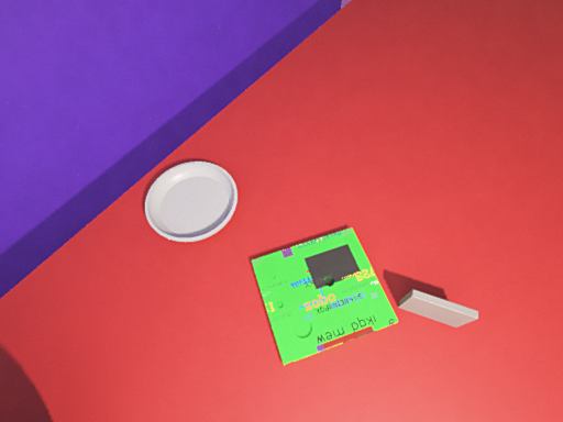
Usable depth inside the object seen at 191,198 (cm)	1.5 cm
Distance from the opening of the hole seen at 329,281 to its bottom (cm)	0.8 cm
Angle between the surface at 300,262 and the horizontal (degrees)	0°
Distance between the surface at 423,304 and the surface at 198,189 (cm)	29.0 cm
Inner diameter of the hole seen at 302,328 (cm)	1.9 cm
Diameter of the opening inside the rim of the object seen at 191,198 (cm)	10.5 cm
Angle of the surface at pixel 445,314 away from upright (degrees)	0°
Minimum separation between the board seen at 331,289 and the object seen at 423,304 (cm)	1.0 cm
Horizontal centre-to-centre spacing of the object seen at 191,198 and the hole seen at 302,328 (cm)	19.8 cm
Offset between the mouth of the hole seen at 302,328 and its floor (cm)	0.3 cm
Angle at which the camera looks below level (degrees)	61°
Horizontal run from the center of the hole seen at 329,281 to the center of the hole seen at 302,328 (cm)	5.6 cm
